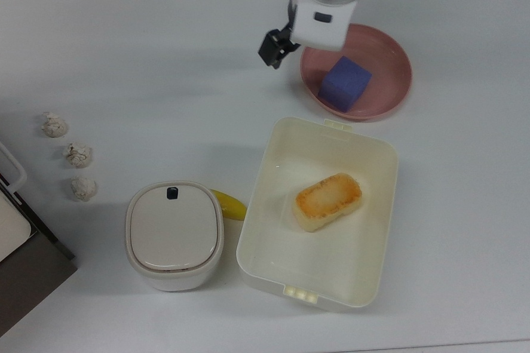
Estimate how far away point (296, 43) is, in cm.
76.4
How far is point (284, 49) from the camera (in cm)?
77.8
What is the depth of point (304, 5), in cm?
63.7
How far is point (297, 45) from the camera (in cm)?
76.9
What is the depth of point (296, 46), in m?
0.767
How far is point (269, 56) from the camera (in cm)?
76.5
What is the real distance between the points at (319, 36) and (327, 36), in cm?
1.0
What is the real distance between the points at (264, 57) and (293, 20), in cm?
14.1
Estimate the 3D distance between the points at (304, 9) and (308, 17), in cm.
1.0
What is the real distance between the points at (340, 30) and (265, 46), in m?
0.146
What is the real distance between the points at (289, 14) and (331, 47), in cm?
10.5
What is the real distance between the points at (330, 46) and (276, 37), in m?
0.113
